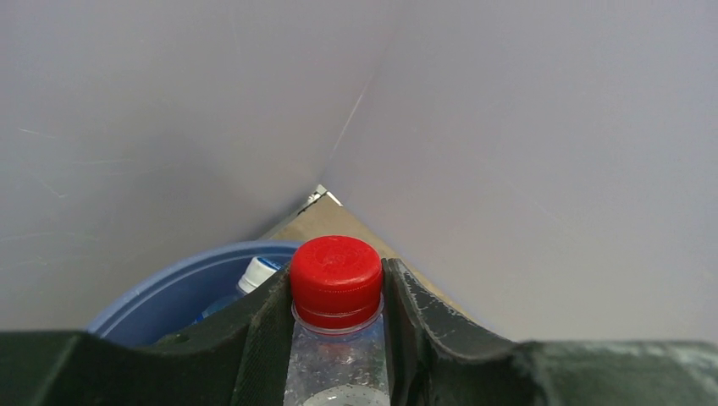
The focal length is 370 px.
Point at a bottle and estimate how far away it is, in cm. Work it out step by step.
Location: (337, 357)
Opposite edges: (295, 320), (383, 320)
Size in the image = 383 - 295 = 88 px
Physical size: about 3.1 cm
Distance from the camera = focal length * physical size / size in the image = 370 * 3.1 / 88 = 13.0 cm
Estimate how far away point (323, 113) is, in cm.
50.3
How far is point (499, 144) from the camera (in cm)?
48.7
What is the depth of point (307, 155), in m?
0.560
